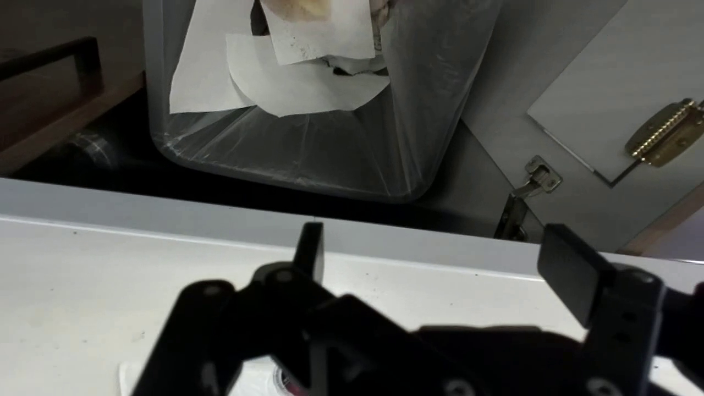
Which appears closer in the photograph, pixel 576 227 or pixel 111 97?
pixel 576 227

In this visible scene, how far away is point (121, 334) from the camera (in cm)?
26.9

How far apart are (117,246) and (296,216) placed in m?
0.104

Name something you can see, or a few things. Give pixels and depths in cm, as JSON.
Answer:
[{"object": "smooth white countertop", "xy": [138, 297], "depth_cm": 25.3}, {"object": "grey bin", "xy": [154, 72], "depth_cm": 47.7}]

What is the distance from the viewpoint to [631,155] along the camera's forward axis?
329 millimetres

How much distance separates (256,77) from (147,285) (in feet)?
1.444

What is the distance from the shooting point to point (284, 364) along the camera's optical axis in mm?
112

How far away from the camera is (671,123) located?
0.313 metres

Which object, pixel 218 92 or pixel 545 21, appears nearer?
pixel 545 21

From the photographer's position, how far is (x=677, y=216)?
0.294 m

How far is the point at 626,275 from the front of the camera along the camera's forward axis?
11.6 centimetres

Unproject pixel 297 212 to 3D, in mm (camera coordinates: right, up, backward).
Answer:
(-86, -19, -604)

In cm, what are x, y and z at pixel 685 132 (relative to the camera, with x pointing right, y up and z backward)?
(25.0, 5.1, -30.5)

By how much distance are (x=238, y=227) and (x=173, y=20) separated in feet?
1.134

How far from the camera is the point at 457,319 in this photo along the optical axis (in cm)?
27.7

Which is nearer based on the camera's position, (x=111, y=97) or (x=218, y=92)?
(x=111, y=97)

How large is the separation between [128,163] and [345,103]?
33.6 centimetres

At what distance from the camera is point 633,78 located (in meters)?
0.365
